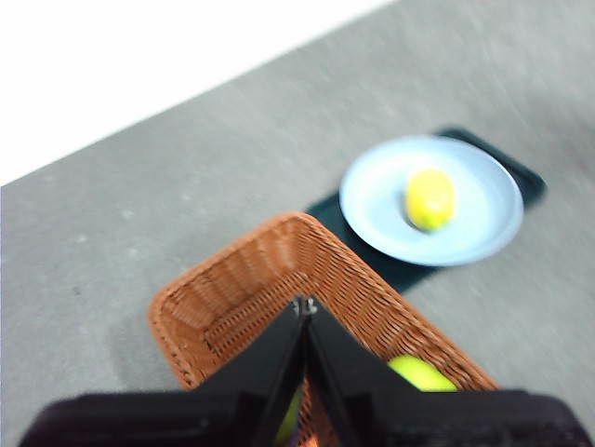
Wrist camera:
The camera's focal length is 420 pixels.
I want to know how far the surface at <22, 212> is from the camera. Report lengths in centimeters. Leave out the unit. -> 61.2
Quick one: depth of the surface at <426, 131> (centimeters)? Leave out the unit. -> 61.8
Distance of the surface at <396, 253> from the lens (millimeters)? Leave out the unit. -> 472
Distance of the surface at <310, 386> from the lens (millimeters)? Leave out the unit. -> 111
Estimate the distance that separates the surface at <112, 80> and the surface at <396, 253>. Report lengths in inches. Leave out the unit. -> 20.1
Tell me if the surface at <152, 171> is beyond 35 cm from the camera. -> yes
